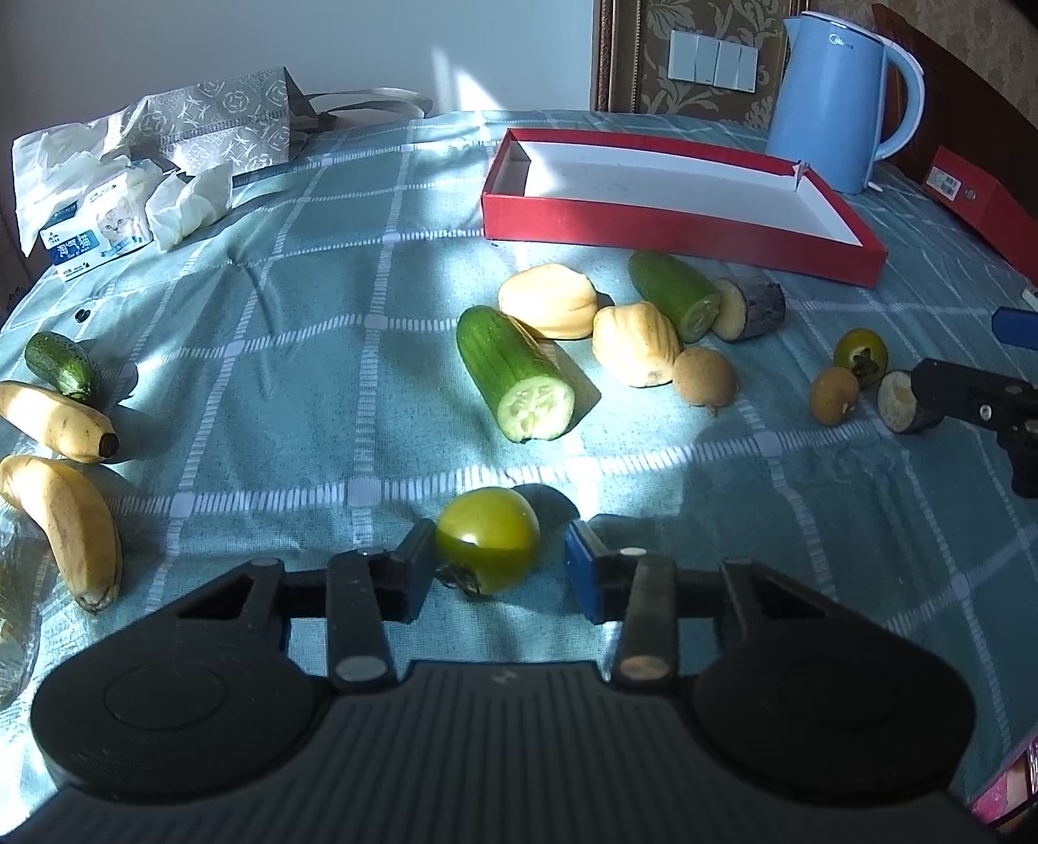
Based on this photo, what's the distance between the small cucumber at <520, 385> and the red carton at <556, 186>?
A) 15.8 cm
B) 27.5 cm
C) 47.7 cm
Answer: B) 27.5 cm
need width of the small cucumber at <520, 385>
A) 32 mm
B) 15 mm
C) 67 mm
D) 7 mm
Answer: A) 32 mm
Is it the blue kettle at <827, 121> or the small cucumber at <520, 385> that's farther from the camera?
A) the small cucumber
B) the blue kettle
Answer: B) the blue kettle
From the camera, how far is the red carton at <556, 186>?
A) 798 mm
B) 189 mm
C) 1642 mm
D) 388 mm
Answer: D) 388 mm
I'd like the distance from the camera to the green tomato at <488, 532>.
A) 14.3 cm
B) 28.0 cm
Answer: A) 14.3 cm
